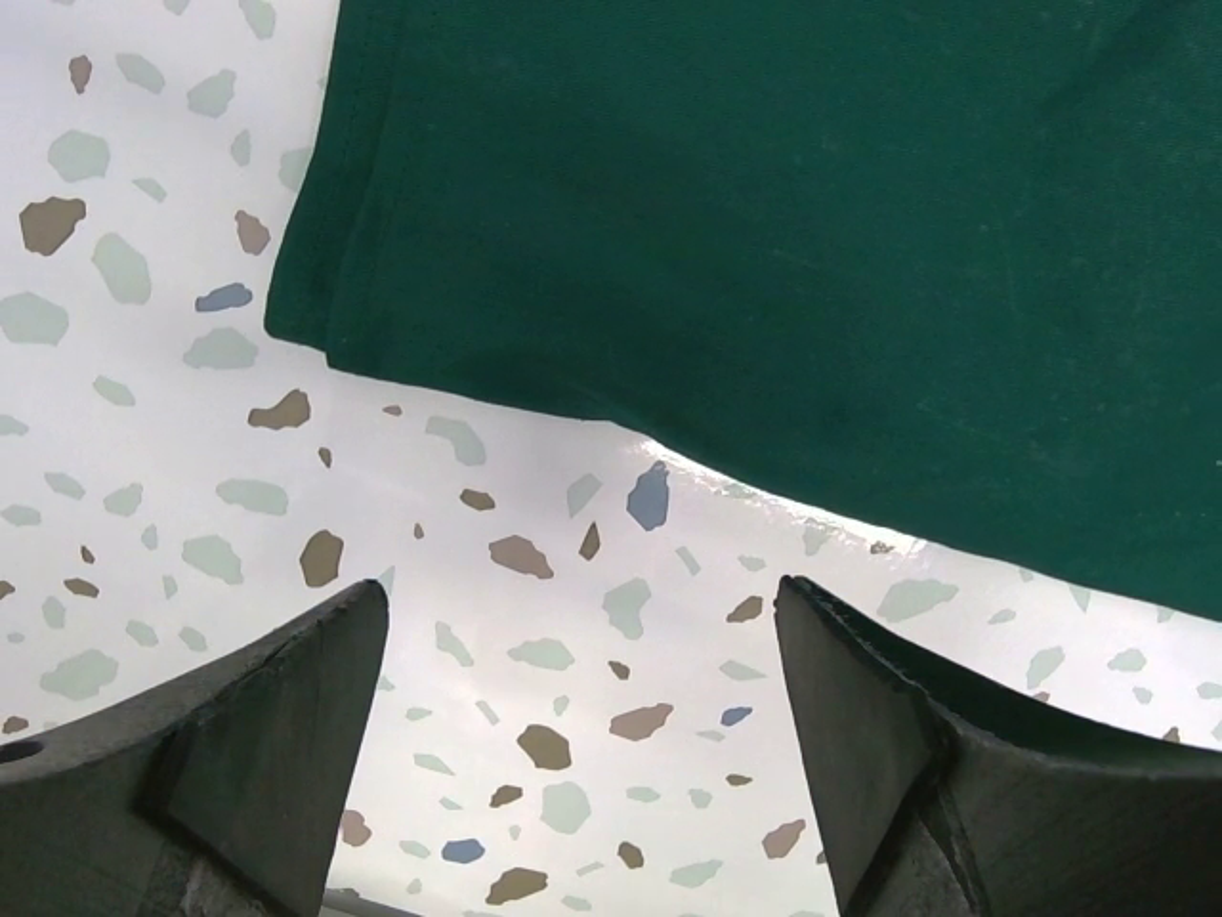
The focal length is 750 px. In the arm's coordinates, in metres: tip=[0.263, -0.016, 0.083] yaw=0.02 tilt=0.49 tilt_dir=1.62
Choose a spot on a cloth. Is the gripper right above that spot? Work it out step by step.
Cloth: at (884, 256)
Where the gripper would land: (596, 461)
Offset right in the picture ≈ 0.076 m
Offset up in the picture ≈ 0.058 m
Picture right, in the arm's axes = (cos(yaw), sin(yaw)) = (cos(0.02), sin(0.02)) = (1.000, 0.020)
Picture up, in the arm's axes = (-sin(yaw), cos(yaw)) = (-0.020, 1.000)
Move = offset right · picture right + offset up · picture up = 0.076 · (1.000, 0.020) + 0.058 · (-0.020, 1.000) = (0.075, 0.060) m
Goal = tip + move = (0.263, -0.016) + (0.075, 0.060) = (0.338, 0.044) m
Distance to move = √(0.075² + 0.060²) = 0.096 m
Lined up (within 0.02 m)? 0.096 ≥ 0.02, so no
